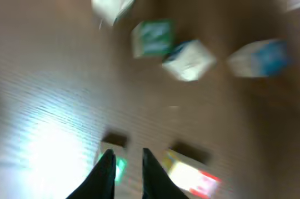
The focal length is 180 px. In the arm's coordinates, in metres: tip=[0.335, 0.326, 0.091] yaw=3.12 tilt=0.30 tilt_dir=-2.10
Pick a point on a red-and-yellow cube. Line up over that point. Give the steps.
Red-and-yellow cube: pixel (193, 178)
Going straight down, the gripper lands at: (111, 115)
Offset right in the image: about 0.085 m
Offset up in the image: about -0.066 m
Image right, in the arm's axes = (cos(yaw), sin(yaw)) = (cos(3.12), sin(3.12)) = (-1.000, 0.022)
Image up, in the arm's axes = (-sin(yaw), cos(yaw)) = (-0.022, -1.000)
Move = offset right * image right + offset up * image up = 0.085 * (-1.000, 0.022) + (-0.066) * (-0.022, -1.000) = (-0.084, 0.068) m
Target = tip + move = (0.335, 0.326) + (-0.084, 0.068) = (0.251, 0.394) m
Length of the move = sqrt((-0.084)^2 + 0.068^2) = 0.108 m
Already lined up (within 0.02 m)? 0.108 >= 0.02, so no
